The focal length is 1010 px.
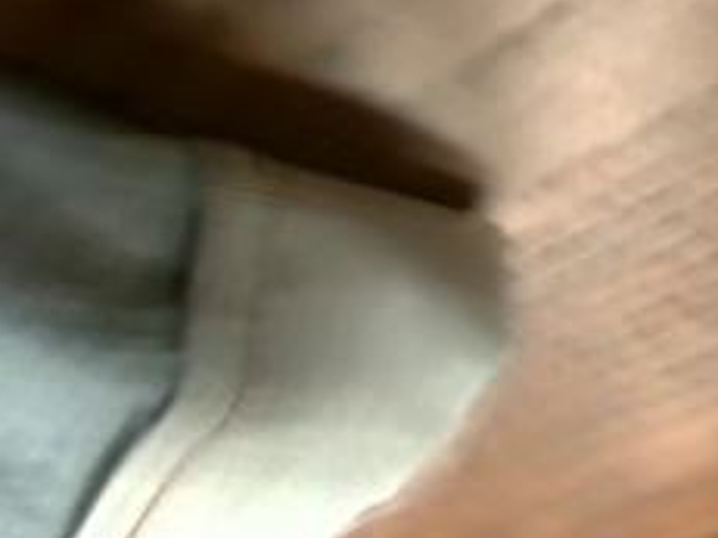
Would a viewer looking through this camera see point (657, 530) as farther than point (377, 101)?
Yes

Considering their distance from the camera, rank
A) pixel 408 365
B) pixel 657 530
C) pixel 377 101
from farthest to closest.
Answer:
pixel 657 530
pixel 408 365
pixel 377 101

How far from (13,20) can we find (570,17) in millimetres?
52

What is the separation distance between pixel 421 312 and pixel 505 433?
0.089ft

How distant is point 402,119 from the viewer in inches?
4.14

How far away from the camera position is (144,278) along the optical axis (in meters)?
0.117

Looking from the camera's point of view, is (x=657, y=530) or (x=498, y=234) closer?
(x=498, y=234)

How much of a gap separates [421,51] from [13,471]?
3.15 inches

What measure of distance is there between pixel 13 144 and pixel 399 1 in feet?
0.135

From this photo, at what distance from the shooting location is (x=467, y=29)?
0.099 meters

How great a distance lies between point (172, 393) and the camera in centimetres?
12.7

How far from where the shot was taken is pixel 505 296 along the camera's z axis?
12.0 centimetres

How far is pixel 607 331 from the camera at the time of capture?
124mm

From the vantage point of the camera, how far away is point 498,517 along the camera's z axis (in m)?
0.148

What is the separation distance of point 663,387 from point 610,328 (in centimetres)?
1.4

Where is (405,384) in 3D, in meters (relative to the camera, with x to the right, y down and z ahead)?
(0.006, 0.014, 0.126)

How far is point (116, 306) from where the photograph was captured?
4.70 inches

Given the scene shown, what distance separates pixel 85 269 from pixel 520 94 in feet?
0.169

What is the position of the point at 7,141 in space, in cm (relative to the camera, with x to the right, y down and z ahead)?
(-3.4, -1.2, 10.6)

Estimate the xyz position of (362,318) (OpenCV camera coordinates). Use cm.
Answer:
(0.1, 0.6, 12.0)

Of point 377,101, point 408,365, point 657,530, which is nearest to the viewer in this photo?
point 377,101

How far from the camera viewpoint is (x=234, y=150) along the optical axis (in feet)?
0.352

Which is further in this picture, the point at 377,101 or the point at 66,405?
the point at 66,405
